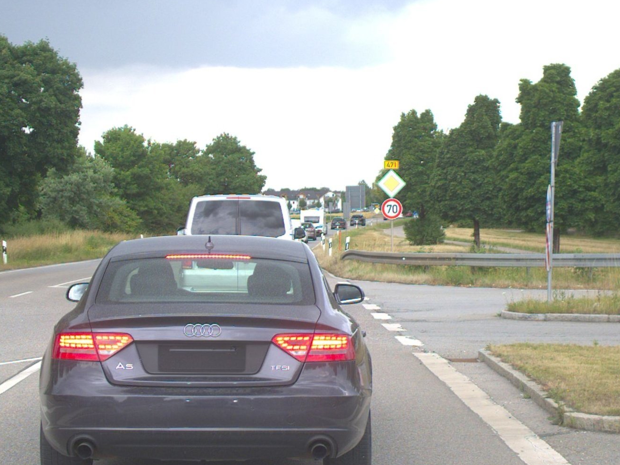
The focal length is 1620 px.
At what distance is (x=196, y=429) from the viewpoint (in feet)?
26.1

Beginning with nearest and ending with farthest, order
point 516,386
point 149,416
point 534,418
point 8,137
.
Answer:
1. point 149,416
2. point 534,418
3. point 516,386
4. point 8,137

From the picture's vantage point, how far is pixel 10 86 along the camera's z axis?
69.9 m

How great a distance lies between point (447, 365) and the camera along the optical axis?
1687cm

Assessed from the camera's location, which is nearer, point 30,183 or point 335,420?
point 335,420

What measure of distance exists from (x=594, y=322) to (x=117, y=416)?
17.5 metres

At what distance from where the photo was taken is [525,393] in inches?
558

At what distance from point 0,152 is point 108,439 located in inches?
2501

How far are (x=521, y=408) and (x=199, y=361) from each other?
215 inches

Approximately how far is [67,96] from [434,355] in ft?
180

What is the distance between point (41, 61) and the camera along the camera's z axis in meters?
72.4

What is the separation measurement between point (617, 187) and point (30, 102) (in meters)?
25.5

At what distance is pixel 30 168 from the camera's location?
71431 mm

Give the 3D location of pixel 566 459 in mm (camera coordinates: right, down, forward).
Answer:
(1628, 1429, 10259)

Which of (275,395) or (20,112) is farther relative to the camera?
(20,112)

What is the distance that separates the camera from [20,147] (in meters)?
71.2

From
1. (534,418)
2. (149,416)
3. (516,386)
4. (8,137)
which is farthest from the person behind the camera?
(8,137)

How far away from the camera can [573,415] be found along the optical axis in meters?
11.7

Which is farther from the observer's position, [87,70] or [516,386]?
[87,70]

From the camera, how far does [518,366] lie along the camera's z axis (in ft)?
52.1

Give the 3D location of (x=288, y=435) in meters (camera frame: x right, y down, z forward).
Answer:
(-0.11, 1.00, 7.97)

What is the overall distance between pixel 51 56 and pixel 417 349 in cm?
5580

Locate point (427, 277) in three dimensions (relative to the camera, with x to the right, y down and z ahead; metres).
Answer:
(2.95, 1.13, 40.65)
